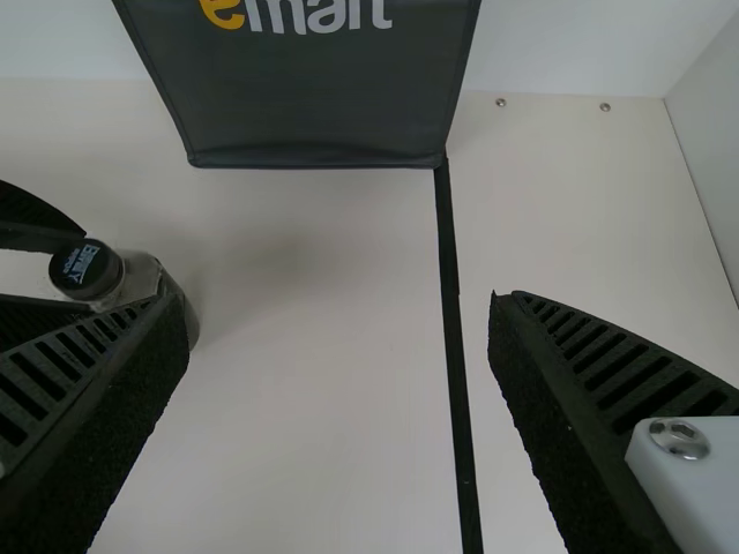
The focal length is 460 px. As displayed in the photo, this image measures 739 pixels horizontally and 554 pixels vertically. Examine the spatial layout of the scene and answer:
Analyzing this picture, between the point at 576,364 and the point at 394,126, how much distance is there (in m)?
0.43

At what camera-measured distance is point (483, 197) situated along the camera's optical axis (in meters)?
0.53

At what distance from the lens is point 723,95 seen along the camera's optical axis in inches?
20.05

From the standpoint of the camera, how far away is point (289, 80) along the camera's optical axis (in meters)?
0.41

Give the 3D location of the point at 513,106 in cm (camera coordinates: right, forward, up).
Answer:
(18.6, 58.9, 22.2)

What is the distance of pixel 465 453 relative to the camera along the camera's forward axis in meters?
0.41

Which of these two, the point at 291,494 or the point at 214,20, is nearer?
the point at 214,20

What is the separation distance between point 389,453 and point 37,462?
37.1 cm

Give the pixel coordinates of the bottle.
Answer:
(144, 278)

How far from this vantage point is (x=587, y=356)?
8.5cm

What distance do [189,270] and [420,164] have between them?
0.28 m

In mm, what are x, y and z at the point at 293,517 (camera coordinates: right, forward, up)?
(-65, 379, -203)

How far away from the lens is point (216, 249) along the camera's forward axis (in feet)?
1.59

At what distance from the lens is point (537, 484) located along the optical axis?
39.9 cm

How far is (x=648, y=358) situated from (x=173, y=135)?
1.899 ft

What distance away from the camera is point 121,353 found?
3.44 inches

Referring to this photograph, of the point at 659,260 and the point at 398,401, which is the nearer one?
the point at 398,401
